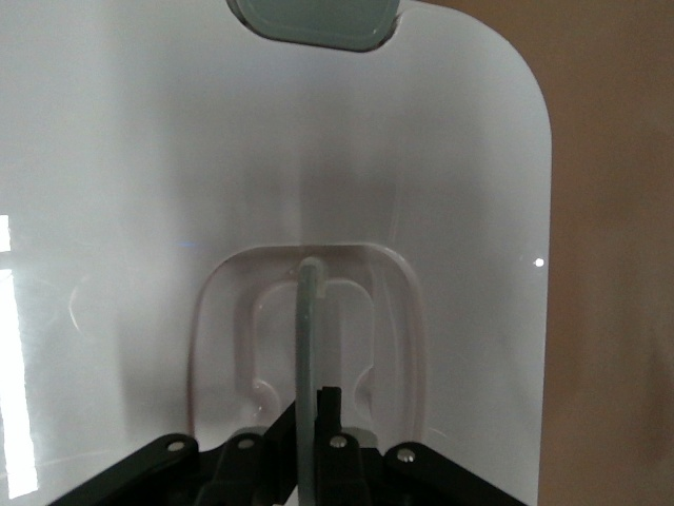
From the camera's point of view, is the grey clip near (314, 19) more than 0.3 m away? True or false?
false

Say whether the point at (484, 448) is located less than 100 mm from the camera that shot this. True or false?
false

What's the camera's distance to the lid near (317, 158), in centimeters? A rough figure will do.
21 cm

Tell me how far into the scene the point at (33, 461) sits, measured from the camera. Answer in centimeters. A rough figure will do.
16 cm

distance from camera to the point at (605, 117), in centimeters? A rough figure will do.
40 cm

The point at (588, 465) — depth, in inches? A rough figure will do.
16 in

